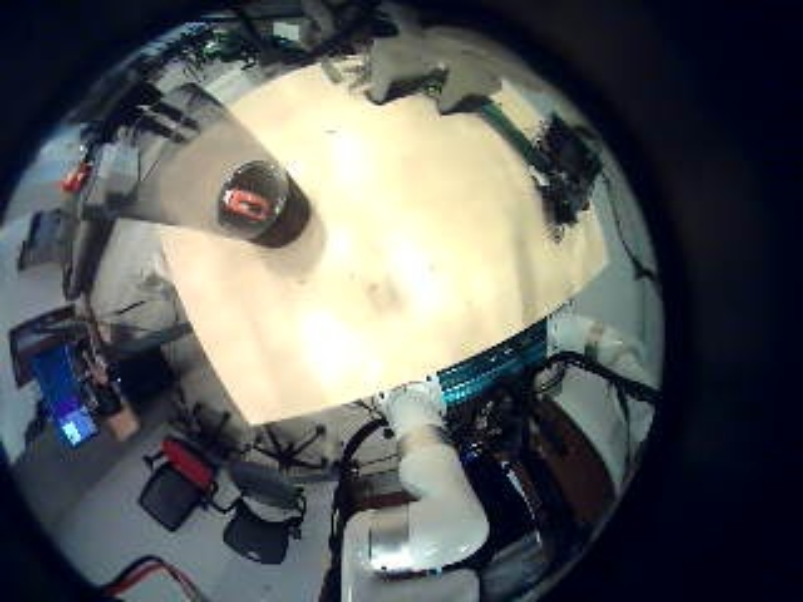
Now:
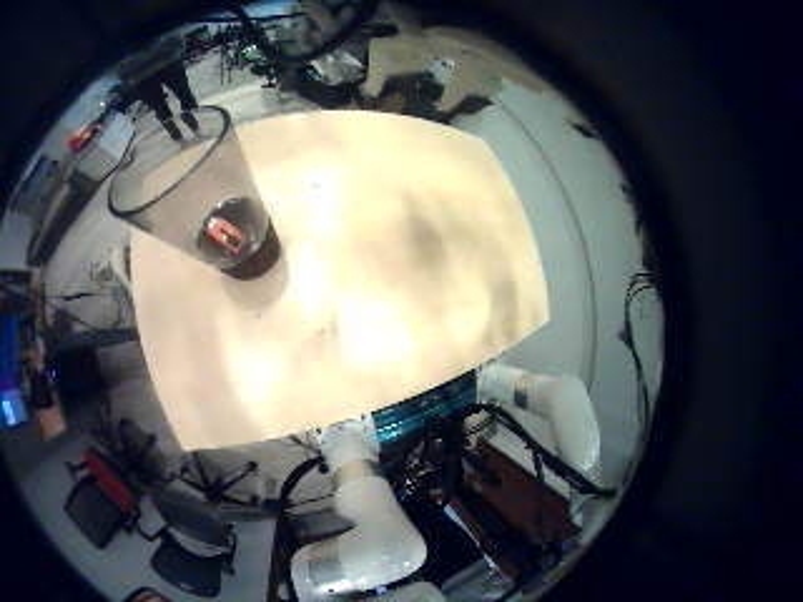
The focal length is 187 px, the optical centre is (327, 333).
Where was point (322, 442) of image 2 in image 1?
[386, 407]
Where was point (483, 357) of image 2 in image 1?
[553, 303]
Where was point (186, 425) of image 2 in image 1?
[249, 401]
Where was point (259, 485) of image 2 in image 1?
[328, 447]
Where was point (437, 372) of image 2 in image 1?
[506, 323]
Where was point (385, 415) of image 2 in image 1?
[452, 374]
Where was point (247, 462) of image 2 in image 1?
[315, 427]
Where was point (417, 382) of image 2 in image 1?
[486, 335]
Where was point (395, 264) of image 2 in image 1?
[443, 199]
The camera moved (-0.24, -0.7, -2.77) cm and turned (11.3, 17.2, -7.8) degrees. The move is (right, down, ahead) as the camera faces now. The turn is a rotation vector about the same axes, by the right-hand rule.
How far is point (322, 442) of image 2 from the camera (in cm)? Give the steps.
In image 1: (386, 407)
Lens distortion: too large to triangulate
Estimated depth ~ 39.3 cm
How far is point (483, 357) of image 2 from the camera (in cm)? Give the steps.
In image 1: (553, 303)
Lens distortion: too large to triangulate
Estimated depth ~ 38.3 cm
